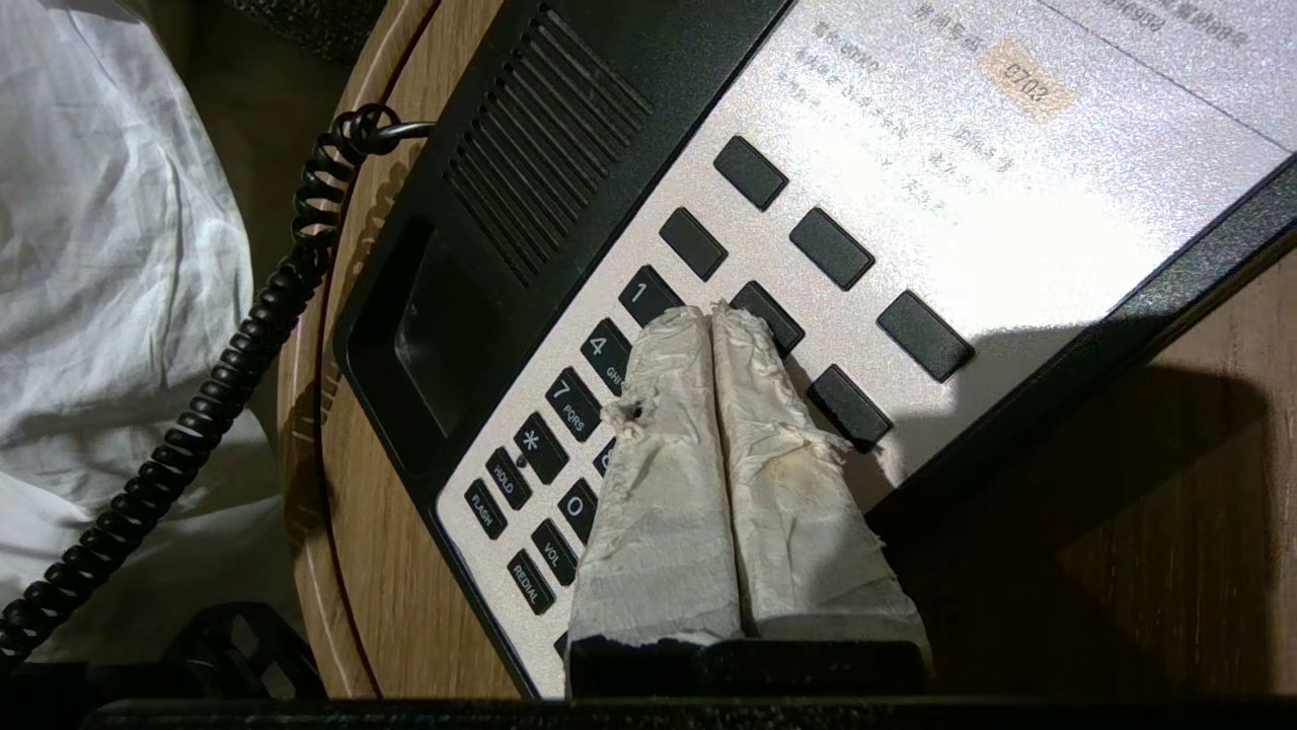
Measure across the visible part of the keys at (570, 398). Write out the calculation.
Real size ≈ 1.5 cm
Edges: (556, 379), (594, 429)
Size in the image = √((594 - 556)² + (429 - 379)²) = 63 px
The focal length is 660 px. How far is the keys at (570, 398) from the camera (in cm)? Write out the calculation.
Distance from the camera = focal length × real size / size in the image = 660 × 1.5 / 63 = 15.7 cm
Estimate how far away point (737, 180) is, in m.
0.127
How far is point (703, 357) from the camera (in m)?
0.108
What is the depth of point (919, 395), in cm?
11.0
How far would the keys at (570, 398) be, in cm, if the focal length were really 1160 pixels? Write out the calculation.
Distance from the camera = focal length × real size / size in the image = 1160 × 1.5 / 63 = 27.6 cm
